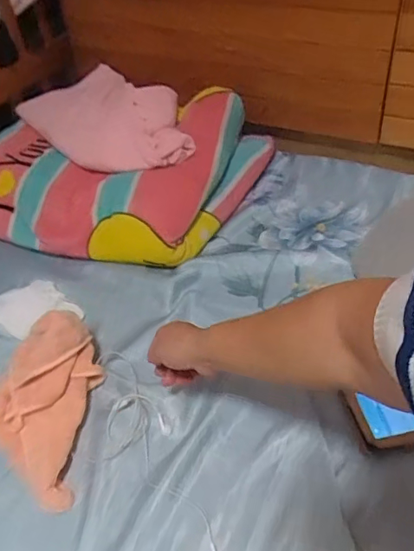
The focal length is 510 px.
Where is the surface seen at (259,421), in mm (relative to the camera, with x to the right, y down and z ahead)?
(69, 193, 664)

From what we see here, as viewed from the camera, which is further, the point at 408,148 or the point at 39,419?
the point at 408,148

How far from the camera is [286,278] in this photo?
0.86 m

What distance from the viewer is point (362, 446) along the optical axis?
0.62 meters

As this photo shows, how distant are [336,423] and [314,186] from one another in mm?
525

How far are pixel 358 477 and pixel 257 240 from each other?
1.502ft

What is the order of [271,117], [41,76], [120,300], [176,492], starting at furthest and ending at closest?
1. [41,76]
2. [271,117]
3. [120,300]
4. [176,492]

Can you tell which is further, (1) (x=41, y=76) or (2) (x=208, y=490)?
(1) (x=41, y=76)

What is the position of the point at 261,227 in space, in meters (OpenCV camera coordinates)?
(0.104, -0.091, 0.960)

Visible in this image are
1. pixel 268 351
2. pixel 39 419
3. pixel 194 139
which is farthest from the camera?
pixel 194 139

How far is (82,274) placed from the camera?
895 mm

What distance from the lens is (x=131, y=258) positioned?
2.922 feet

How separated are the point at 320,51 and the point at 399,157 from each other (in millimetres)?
260

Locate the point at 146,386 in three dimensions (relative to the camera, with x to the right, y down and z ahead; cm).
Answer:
(-8.5, 15.6, 71.5)

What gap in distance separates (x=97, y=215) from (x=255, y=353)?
0.53 meters

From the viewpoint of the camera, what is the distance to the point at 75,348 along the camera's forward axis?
27.71 inches

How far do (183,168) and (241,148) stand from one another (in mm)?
162

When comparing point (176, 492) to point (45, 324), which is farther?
point (45, 324)

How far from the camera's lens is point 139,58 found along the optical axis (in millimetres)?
1116

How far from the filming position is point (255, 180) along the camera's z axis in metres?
1.03

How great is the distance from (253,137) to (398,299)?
0.82 meters

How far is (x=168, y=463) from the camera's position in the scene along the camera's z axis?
25.25 inches

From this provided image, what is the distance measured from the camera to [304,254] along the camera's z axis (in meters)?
0.87
